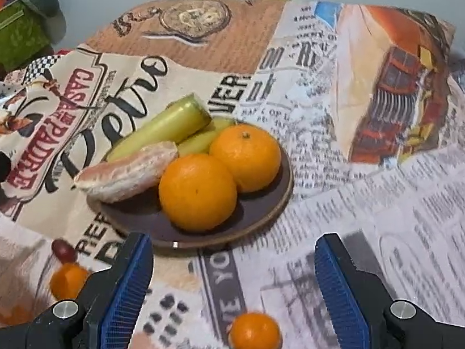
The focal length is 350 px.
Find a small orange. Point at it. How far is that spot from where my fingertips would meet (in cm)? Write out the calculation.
Where the fingertips would meet: pixel (234, 253), depth: about 12.9 cm
Small orange: pixel (252, 155), depth: about 30.9 cm
Ahead = object depth - fingertip depth = 30.9 - 12.9 = 18.0 cm
Right of the fingertips: about 1.7 cm
Down from the fingertips: about -3.7 cm
Total distance = sqrt(ahead^2 + right^2 + down^2) = sqrt(18.0^2 + 1.7^2 + (-3.7)^2) = 18.5 cm
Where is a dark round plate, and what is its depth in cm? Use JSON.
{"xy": [142, 214], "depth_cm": 31.4}
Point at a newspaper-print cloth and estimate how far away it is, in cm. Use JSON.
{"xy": [394, 168], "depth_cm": 33.3}
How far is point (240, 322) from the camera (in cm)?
21.8
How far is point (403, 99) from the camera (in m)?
0.414
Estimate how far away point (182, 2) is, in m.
0.652
